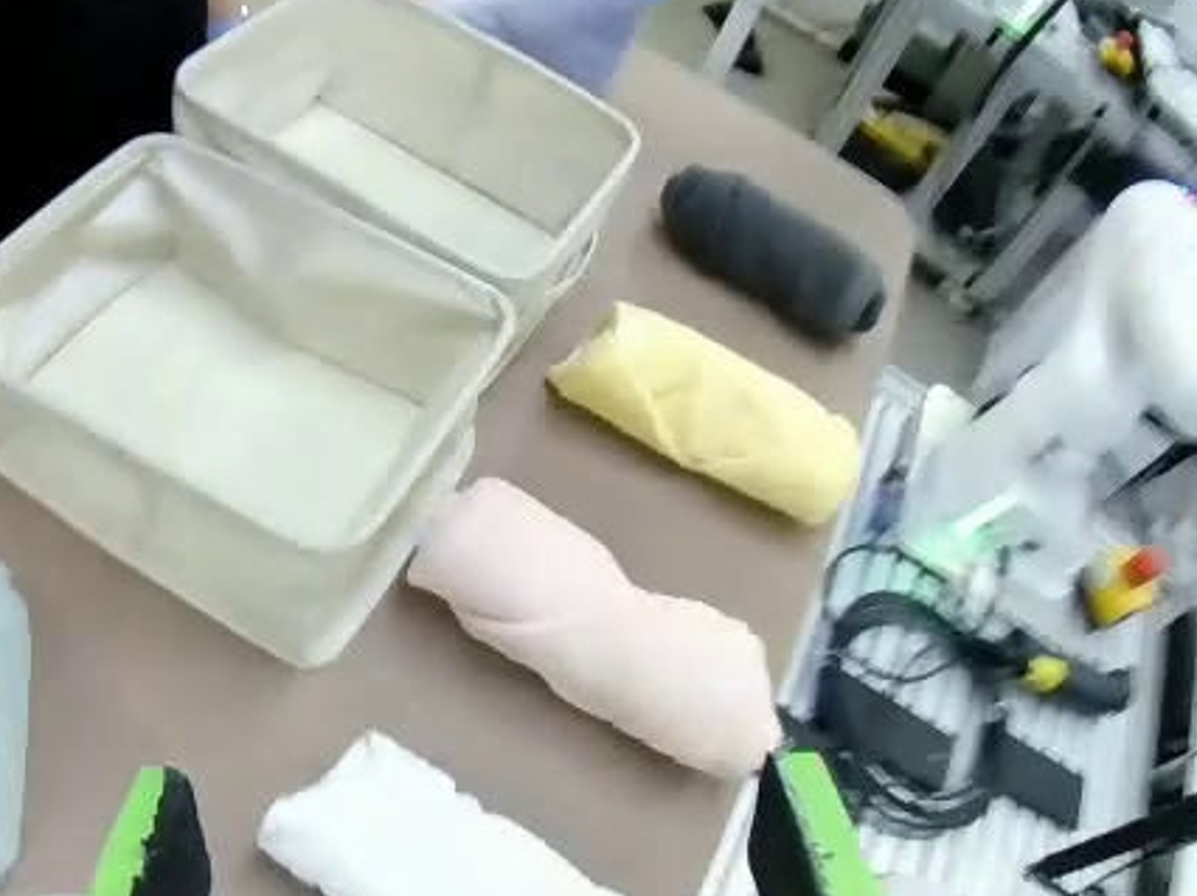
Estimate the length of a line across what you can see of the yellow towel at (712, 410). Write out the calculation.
True size: about 8.6 cm
Edges: (683, 464), (741, 358)
Apparent size = sqrt((741 - 683)^2 + (464 - 358)^2) = 121 px
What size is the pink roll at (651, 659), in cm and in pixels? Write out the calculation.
True size: about 24.2 cm
Edges: (430, 528), (780, 736)
Apparent size = sqrt((780 - 430)^2 + (736 - 528)^2) = 407 px
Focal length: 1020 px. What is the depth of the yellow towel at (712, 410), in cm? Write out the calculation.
Distance from the camera = focal length * true size / apparent size = 1020 * 8.6 / 121 = 72.5 cm
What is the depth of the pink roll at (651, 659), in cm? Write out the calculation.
Distance from the camera = focal length * true size / apparent size = 1020 * 24.2 / 407 = 60.6 cm
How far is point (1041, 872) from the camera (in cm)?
71.2
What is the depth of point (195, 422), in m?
0.646
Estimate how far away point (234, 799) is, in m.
0.546
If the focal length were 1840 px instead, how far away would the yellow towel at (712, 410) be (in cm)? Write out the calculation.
Distance from the camera = focal length * true size / apparent size = 1840 * 8.6 / 121 = 130.8 cm
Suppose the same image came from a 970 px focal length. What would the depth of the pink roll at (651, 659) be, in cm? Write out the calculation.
Distance from the camera = focal length * true size / apparent size = 970 * 24.2 / 407 = 57.7 cm
